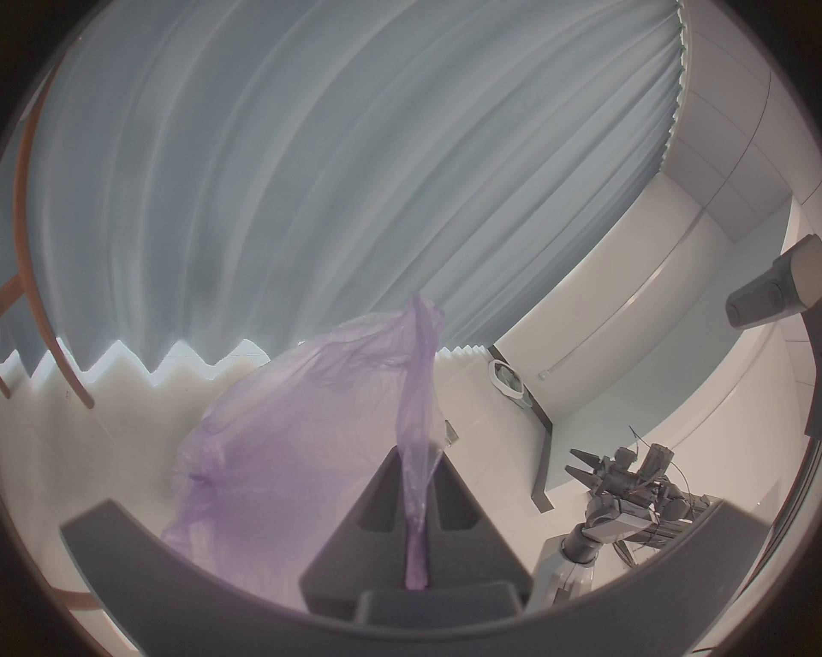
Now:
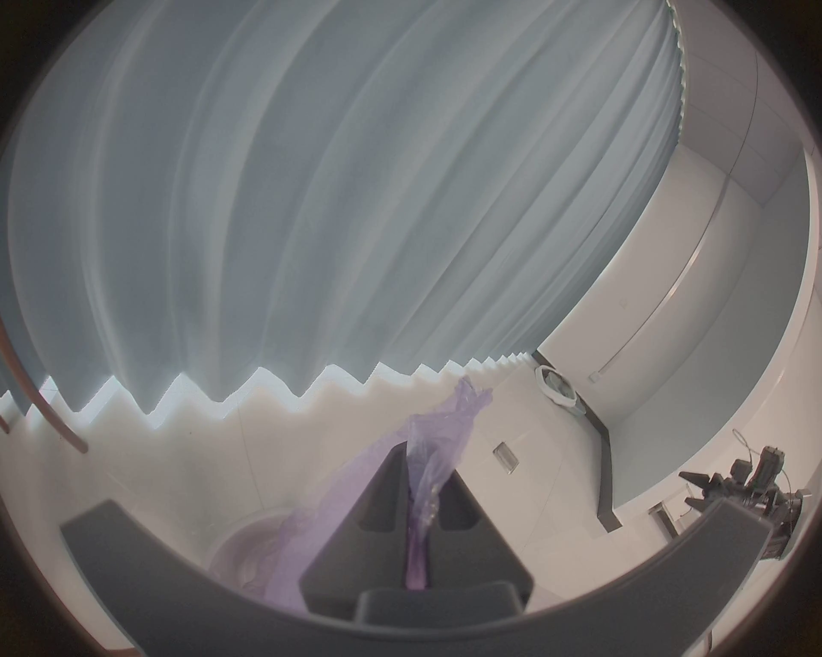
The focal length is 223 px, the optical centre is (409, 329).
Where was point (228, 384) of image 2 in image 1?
[222, 351]
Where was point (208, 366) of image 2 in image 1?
[210, 334]
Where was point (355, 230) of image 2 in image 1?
[333, 244]
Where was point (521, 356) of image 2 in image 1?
[477, 348]
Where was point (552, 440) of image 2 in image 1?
[495, 425]
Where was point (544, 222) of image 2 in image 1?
[494, 238]
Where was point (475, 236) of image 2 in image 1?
[430, 247]
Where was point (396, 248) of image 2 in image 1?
[363, 253]
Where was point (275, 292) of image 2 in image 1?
[269, 281]
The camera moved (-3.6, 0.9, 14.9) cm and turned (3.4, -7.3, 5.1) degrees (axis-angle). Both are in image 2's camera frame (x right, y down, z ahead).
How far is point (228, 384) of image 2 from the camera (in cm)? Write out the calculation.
In image 1: (222, 351)
Lens distortion: too large to triangulate
Depth ≈ 40.8 cm
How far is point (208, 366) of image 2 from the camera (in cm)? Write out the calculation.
In image 1: (210, 334)
Lens distortion: too large to triangulate
Depth ≈ 32.9 cm
